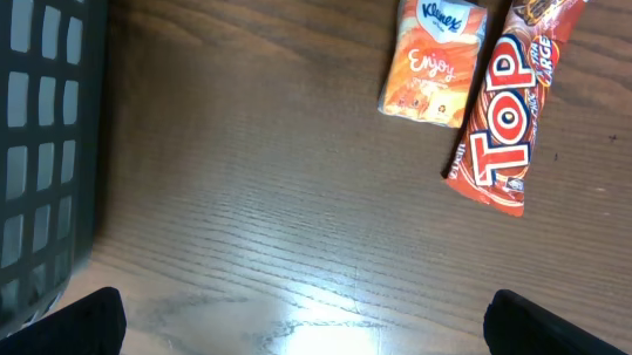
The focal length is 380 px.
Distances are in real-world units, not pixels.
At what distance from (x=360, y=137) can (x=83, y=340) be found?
0.708 ft

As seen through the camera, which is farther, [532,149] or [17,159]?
[532,149]

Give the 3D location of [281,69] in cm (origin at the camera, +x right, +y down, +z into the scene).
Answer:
(-2.4, -7.5, 26.5)

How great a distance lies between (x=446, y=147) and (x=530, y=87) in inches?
2.44

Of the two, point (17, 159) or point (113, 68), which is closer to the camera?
point (17, 159)

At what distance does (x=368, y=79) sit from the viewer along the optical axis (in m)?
0.264

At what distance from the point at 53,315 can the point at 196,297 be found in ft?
0.762

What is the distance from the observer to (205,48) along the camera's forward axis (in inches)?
10.44

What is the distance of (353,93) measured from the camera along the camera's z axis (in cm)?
26.6

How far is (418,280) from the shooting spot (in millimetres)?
282

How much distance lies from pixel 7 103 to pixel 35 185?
4.9 cm

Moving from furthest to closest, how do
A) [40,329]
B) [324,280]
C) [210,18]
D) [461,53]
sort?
[324,280]
[210,18]
[461,53]
[40,329]

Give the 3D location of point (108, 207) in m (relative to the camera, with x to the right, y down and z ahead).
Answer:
(-0.160, 0.023, 0.286)

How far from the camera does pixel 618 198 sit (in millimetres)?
267

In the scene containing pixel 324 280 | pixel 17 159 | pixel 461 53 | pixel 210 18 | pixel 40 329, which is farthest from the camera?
pixel 324 280

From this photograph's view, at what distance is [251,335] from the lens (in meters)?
0.296

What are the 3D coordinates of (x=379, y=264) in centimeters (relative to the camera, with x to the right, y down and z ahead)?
(4.6, 6.4, 28.2)

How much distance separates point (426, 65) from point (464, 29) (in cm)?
3.2

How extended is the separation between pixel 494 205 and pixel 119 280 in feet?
0.926

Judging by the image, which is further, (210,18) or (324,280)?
(324,280)

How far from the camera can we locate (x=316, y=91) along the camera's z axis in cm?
26.7

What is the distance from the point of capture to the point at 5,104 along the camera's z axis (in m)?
0.168

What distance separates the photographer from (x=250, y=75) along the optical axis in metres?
0.267
